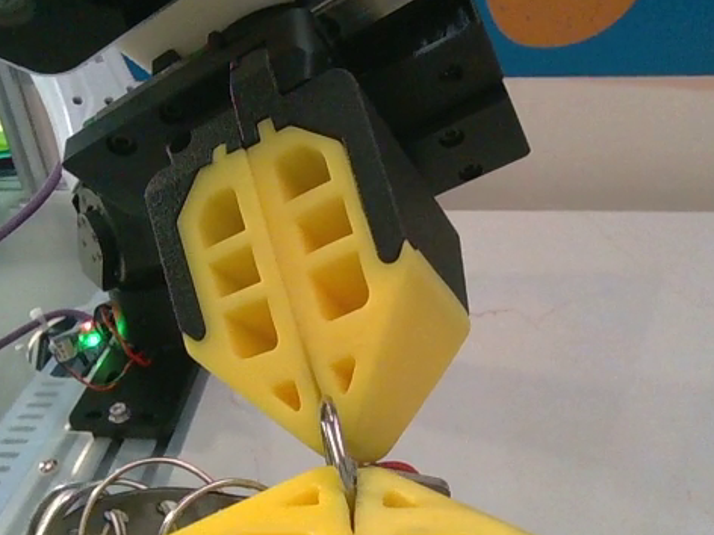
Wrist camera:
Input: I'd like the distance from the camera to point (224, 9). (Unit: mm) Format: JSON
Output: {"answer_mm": 132}
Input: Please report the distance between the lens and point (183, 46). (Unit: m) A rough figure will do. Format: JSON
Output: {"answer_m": 0.14}
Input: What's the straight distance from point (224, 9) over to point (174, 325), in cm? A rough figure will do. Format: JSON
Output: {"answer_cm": 32}
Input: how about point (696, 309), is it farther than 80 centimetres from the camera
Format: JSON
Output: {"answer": false}
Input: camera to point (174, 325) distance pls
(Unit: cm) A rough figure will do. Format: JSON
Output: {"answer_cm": 42}
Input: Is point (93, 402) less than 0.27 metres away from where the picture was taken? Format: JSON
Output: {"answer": false}
